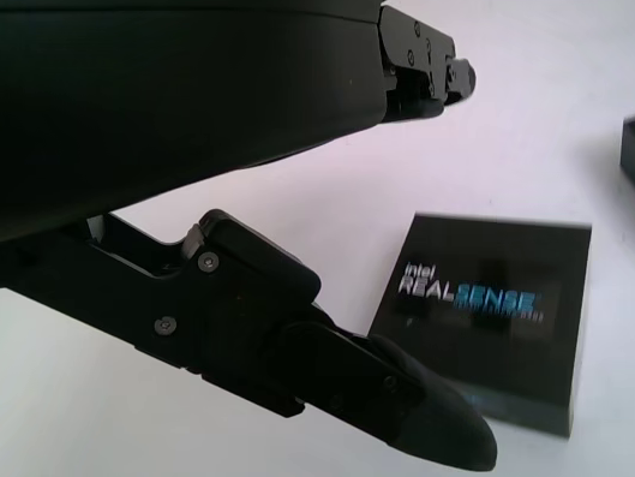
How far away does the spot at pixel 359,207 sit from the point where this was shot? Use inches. 12.3
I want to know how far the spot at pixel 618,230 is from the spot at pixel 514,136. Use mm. 93
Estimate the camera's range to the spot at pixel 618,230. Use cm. 23.6
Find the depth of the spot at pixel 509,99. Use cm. 31.9
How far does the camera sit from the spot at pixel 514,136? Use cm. 29.8
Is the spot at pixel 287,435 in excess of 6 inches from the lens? Yes
